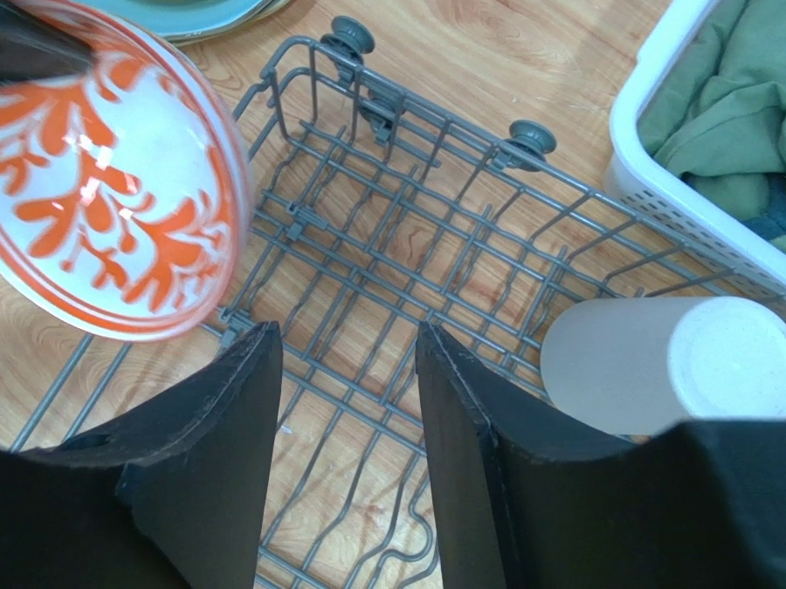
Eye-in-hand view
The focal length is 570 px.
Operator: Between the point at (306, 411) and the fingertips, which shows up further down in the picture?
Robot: The point at (306, 411) is further down in the picture.
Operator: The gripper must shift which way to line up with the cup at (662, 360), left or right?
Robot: Hmm, right.
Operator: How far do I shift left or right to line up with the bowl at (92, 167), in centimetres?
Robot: Close to 10.4 centimetres left.
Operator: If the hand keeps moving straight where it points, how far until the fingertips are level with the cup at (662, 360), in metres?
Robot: 0.044 metres along the approach axis.
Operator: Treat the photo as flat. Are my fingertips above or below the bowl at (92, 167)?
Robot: The fingertips appear below the bowl at (92, 167) in the photo.
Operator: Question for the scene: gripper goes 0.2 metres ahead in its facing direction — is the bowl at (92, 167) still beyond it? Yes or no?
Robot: No
